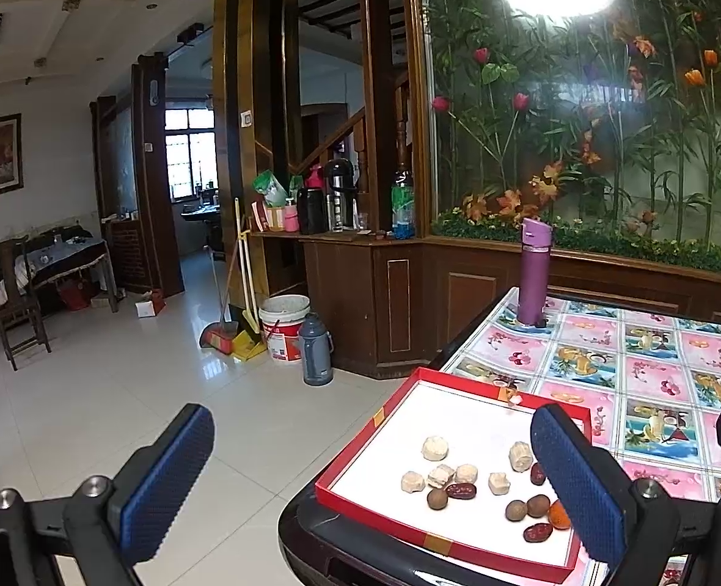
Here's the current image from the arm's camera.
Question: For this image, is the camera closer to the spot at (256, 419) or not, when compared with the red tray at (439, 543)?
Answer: No.

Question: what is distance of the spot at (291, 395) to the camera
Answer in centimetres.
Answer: It's 181.8 cm away.

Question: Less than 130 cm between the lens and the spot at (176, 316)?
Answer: No.

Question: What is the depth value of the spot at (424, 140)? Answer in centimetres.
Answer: It's roughly 160.7 cm from the lens.

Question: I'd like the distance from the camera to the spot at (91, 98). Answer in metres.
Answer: The spot at (91, 98) sits about 3.285 m away.

